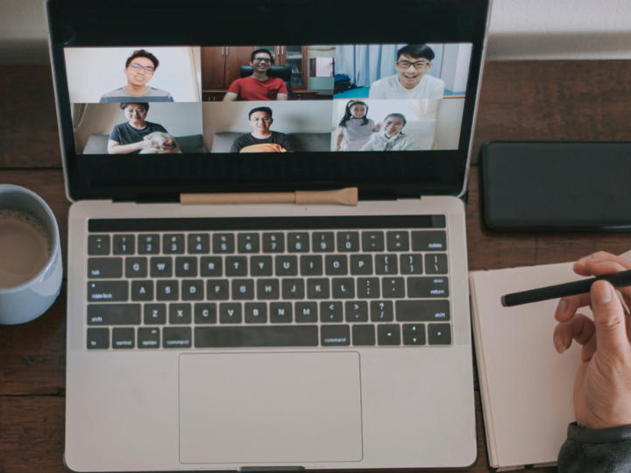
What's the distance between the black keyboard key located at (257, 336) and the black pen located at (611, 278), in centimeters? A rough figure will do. That's roughly 25 cm.
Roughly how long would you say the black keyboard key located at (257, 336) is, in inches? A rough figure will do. Maybe 4 in.
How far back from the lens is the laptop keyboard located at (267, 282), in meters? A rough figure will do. Looks like 0.56 m.
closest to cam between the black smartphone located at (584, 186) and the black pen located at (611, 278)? I'd say the black pen.
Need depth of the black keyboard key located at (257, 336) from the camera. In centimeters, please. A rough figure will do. Roughly 56 cm from the viewpoint.
